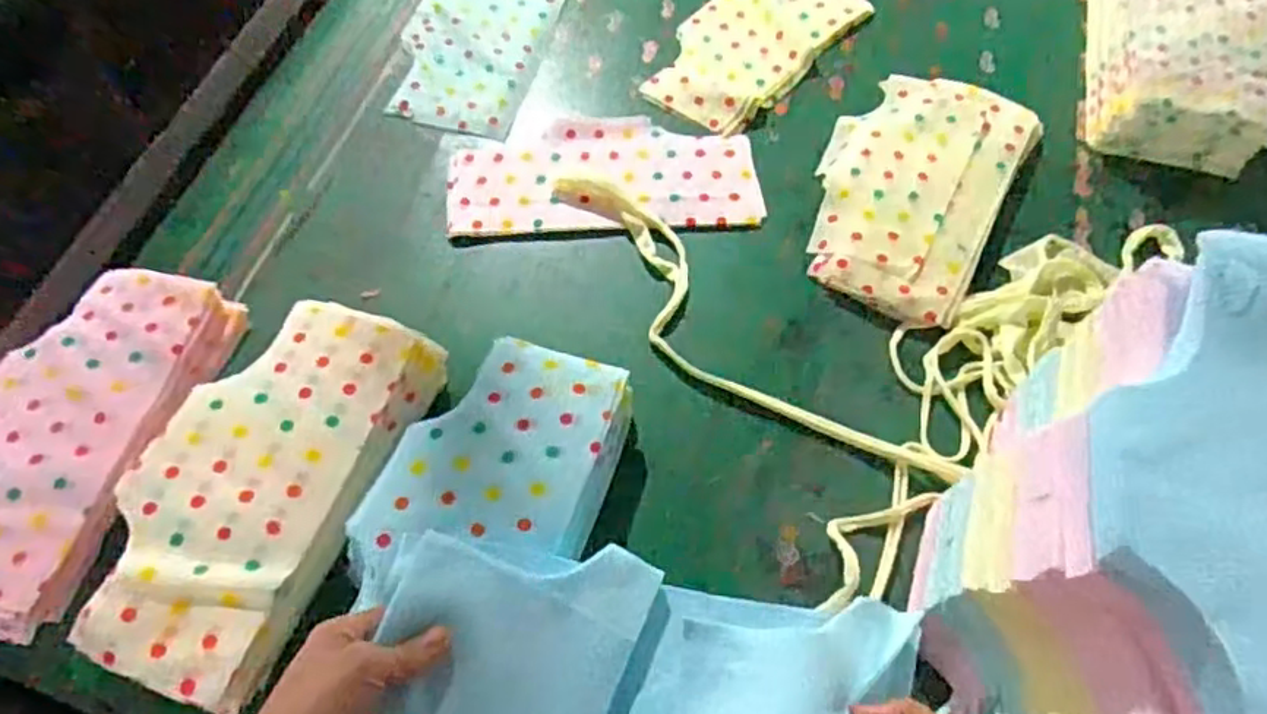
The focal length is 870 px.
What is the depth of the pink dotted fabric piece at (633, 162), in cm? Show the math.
Edges: (446, 184), (756, 170)
Real span ≈ 29.7 cm
Span in pixels = √((756 − 446)² + (184 − 170)²) = 310 px
Depth = focal length × real span / span in pixels = 870 × 29.7 / 310 = 83.4 cm
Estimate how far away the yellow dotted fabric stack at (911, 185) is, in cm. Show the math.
Edges: (966, 83), (860, 302)
Real span ≈ 22.7 cm
Span in pixels = √((966 − 860)² + (302 − 83)²) = 243 px
Depth = focal length × real span / span in pixels = 870 × 22.7 / 243 = 81.3 cm
